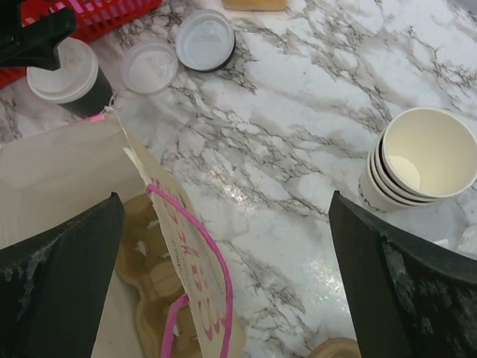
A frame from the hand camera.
Right now, the cardboard cup carrier at (150,305) is 34 centimetres from the gripper tips.
